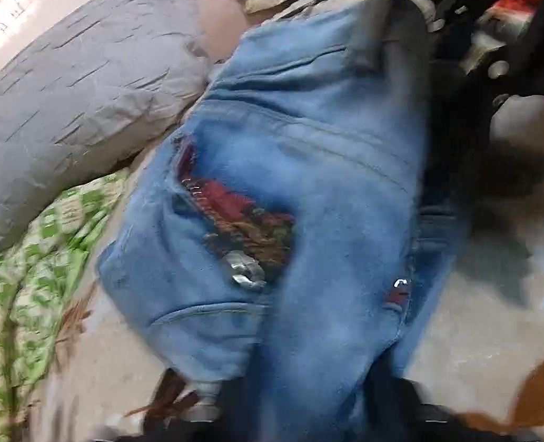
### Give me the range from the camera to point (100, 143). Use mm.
407 mm

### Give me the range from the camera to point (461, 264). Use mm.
128 mm

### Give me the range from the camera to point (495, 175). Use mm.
144 mm

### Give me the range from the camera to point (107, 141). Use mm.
411 mm

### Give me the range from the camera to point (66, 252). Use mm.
389 mm

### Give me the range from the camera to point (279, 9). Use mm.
630 mm

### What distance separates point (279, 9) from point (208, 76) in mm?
317 mm

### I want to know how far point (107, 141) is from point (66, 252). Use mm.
163 mm

